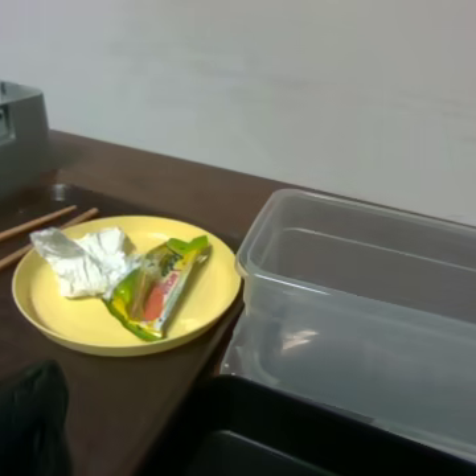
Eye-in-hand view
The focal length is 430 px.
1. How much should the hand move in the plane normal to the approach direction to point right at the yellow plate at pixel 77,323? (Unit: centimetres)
left 14.9, then down 12.7
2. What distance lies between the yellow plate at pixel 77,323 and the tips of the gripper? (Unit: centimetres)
28.0
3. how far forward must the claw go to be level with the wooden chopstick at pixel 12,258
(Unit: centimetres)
27.1
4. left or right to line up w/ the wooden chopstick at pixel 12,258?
left
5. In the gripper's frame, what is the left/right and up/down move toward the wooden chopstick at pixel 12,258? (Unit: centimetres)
left 23.5, then down 10.9
